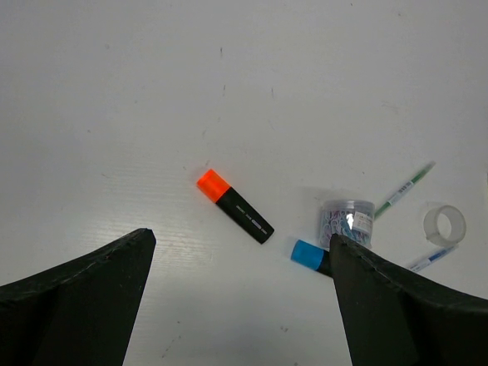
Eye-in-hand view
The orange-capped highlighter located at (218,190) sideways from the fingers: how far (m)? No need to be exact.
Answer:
left 0.03
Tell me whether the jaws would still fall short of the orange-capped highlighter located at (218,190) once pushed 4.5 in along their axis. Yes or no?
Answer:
Yes
